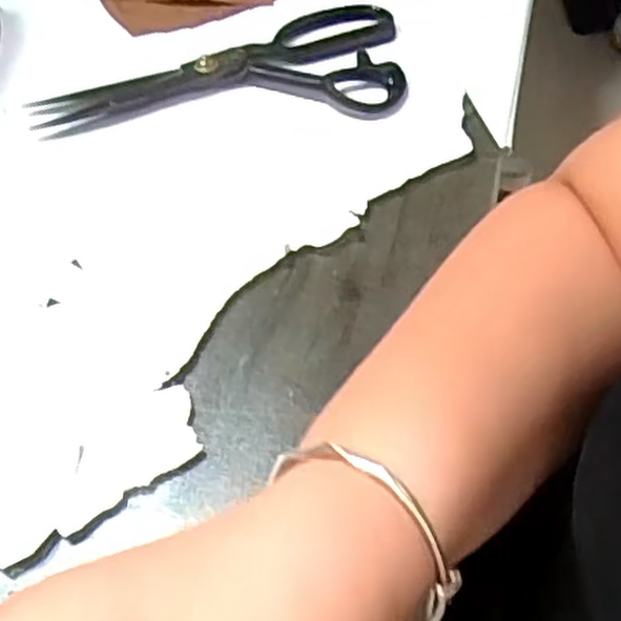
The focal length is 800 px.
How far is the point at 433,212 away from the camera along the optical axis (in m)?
0.480

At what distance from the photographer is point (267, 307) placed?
0.436 metres

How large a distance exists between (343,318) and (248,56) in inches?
7.89

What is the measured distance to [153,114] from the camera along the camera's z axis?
51.6 centimetres

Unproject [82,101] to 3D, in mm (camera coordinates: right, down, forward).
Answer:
(-146, -134, 513)

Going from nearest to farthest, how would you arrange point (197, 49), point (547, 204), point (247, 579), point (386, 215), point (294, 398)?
point (247, 579) < point (547, 204) < point (294, 398) < point (386, 215) < point (197, 49)

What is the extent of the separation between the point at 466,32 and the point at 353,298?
55.1cm

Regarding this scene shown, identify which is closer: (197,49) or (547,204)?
(547,204)

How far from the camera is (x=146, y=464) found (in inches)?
14.91

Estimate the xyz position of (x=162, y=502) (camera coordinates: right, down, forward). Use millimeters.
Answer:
(-68, 89, 371)

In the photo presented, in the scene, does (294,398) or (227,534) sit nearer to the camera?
(227,534)

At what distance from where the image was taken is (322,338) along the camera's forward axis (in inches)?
16.92

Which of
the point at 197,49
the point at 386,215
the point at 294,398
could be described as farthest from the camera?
the point at 197,49

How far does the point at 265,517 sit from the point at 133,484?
189 mm

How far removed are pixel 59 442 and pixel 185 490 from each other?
2.54 inches

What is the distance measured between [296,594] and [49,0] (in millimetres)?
525

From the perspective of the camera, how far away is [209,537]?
0.646ft

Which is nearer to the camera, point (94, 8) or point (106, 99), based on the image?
point (106, 99)

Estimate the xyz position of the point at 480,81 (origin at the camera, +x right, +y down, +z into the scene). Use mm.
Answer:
(201, -270, 944)

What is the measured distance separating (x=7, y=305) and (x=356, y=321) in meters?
0.189

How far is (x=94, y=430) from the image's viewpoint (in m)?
0.384

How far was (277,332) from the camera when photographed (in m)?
0.426

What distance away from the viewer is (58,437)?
0.383 meters
